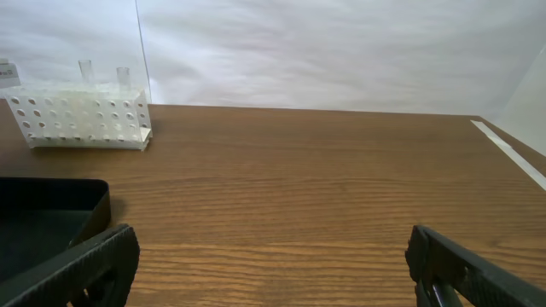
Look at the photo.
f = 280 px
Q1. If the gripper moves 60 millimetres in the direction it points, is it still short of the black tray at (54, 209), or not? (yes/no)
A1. Yes.

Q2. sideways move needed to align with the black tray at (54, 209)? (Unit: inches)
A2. Left by 10.5 inches.

